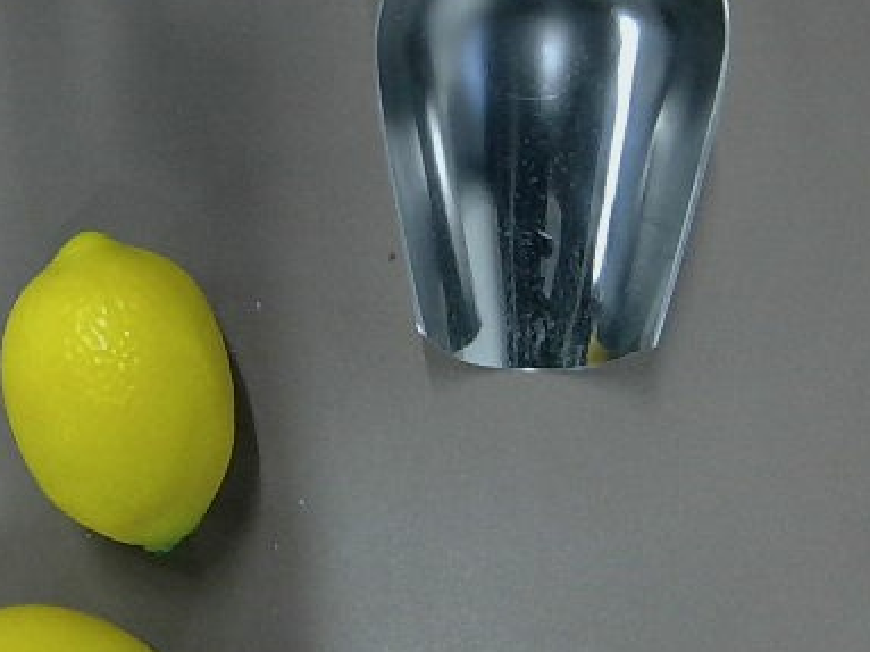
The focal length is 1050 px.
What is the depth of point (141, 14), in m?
0.349
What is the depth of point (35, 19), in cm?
35.3
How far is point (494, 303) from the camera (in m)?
0.315
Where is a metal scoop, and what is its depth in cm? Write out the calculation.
Position in the image: (553, 144)
Endpoints: (382, 5), (728, 5)
Span in pixels = 728 − 382 = 346 px
Physical span ≈ 9.5 cm
Depth = focal length × physical span ÷ span in pixels = 1050 × 9.5 ÷ 346 = 28.8 cm
